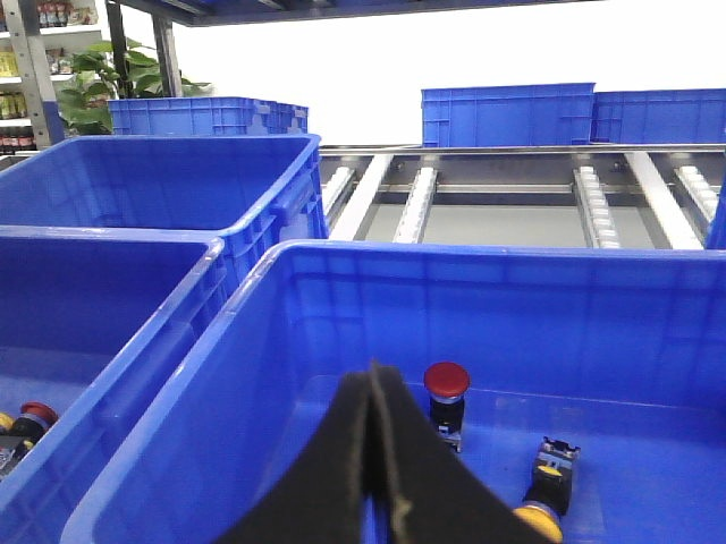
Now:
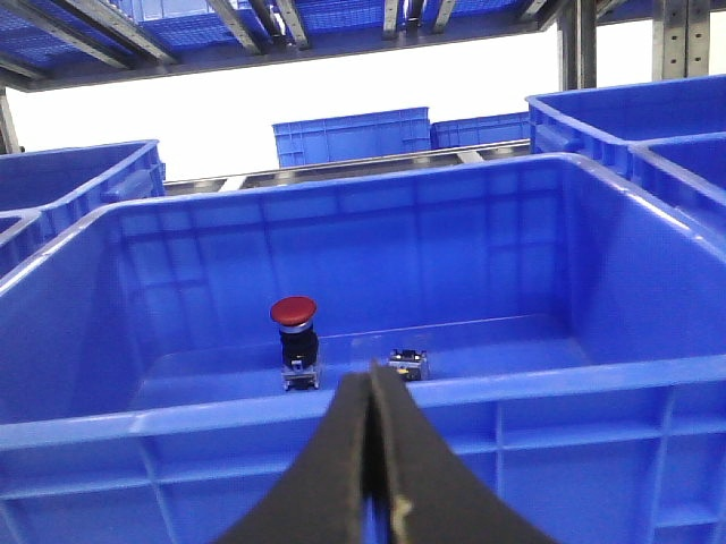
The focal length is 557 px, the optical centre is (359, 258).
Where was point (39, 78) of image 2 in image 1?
[202, 14]
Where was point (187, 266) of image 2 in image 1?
[346, 306]
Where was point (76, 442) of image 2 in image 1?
out of view
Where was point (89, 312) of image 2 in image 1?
[261, 354]
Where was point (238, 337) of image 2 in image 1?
hidden
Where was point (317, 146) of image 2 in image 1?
[464, 116]
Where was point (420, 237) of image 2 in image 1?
[588, 316]
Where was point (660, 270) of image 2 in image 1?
out of view
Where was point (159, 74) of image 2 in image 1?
[312, 16]
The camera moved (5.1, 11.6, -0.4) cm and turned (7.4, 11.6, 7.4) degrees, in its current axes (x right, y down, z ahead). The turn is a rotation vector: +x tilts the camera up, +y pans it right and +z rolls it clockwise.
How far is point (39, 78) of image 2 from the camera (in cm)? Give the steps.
Match in image 1: (202, 14)
Lens distortion: small
With the camera's turn undone = (202, 14) rotated by (-7.4, -11.6, -7.4) degrees = (54, 109)
Parallax in y = 109 − 78 = 31 px
Pixels from centre = 109 − 258 = -149 px
Depth = (focal length × move down − pixels from centre × move ahead) / parallax = (557 × 11.6 − (-149) × (-0.4)) / 31 = (6461.2 − 59.6) / 31 = 6401.6 / 31 = 206.5 cm
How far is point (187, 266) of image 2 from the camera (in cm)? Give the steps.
Match in image 1: (346, 306)
Lens distortion: small
With the camera's turn undone = (346, 306) rotated by (-7.4, -11.6, -7.4) degrees = (241, 391)
Parallax in y = 391 − 266 = 125 px
Pixels from centre = 391 − 258 = 133 px
Depth = (focal length × move down − pixels from centre × move ahead) / parallax = (557 × 11.6 − 133 × (-0.4)) / 125 = (6461.2 − (-53.2)) / 125 = 6514.4 / 125 = 52.1 cm
